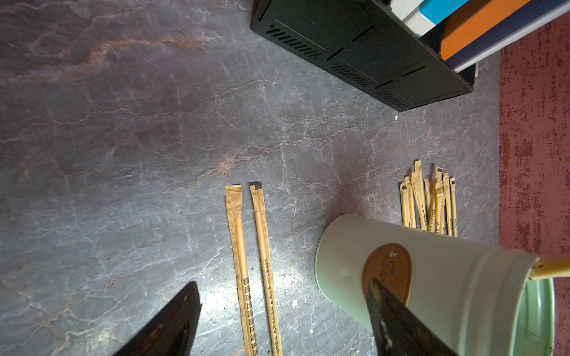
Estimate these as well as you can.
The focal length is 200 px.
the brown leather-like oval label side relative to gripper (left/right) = Right.
